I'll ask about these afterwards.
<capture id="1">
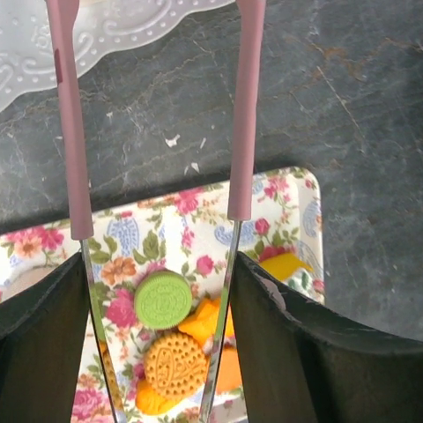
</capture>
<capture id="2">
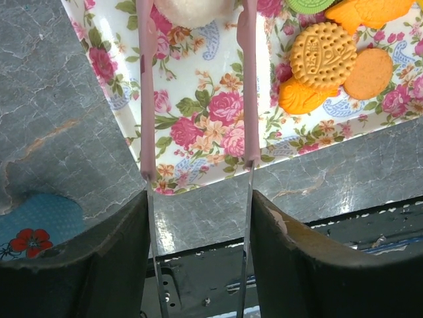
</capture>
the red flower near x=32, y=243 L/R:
Left
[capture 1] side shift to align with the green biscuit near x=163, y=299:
2 millimeters right
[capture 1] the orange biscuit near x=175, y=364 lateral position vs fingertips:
10 millimeters right
